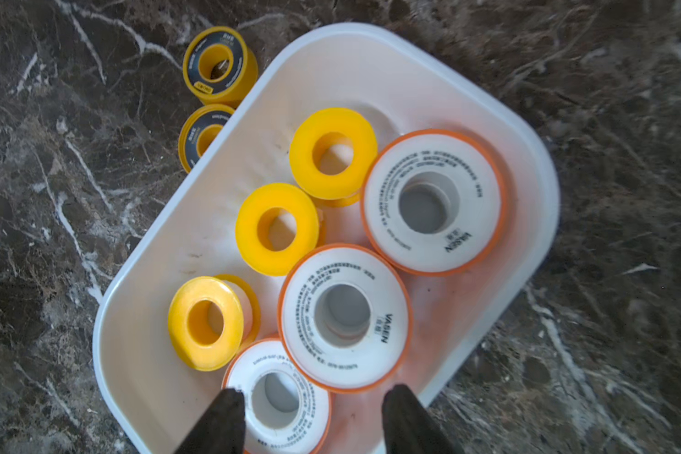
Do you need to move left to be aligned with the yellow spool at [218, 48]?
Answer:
yes
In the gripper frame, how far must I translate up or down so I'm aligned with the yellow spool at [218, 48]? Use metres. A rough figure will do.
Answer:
Move 0.10 metres up.
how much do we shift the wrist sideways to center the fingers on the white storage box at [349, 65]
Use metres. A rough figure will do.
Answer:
I'd say 0.02 metres right.
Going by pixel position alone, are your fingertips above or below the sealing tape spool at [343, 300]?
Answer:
The fingertips appear below the sealing tape spool at [343, 300] in the picture.
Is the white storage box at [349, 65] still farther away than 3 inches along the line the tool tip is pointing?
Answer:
yes
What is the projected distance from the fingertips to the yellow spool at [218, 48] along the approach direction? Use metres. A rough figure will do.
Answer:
Estimated 0.21 metres.
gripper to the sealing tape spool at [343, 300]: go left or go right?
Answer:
From what I can see, right.
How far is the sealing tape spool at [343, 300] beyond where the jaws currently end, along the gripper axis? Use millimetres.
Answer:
Roughly 77 millimetres.
